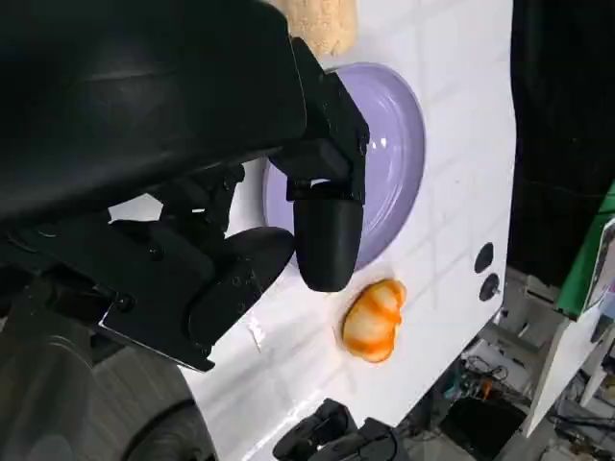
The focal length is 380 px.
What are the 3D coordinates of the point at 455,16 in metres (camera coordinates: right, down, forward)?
(0.152, -0.231, 0.399)

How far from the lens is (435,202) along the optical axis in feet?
1.615

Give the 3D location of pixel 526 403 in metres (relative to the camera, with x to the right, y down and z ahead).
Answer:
(1.179, 0.954, 2.067)

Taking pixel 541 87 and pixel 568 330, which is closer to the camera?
pixel 541 87

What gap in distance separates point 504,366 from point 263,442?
2.240 m

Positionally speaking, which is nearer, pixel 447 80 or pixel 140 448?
pixel 447 80

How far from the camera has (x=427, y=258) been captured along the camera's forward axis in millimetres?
525

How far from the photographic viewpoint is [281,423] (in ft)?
1.421

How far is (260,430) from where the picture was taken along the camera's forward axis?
0.414 meters

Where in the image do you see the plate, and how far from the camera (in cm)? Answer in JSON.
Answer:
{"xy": [395, 144], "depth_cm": 39.5}

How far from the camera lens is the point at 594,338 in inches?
50.68

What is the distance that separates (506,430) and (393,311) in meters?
2.081

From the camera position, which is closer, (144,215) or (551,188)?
(144,215)

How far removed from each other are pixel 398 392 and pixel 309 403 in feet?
0.699

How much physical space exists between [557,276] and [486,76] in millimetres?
629

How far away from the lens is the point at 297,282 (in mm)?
377

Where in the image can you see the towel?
(321,18)

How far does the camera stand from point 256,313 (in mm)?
354

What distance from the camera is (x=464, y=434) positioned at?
207.9 centimetres
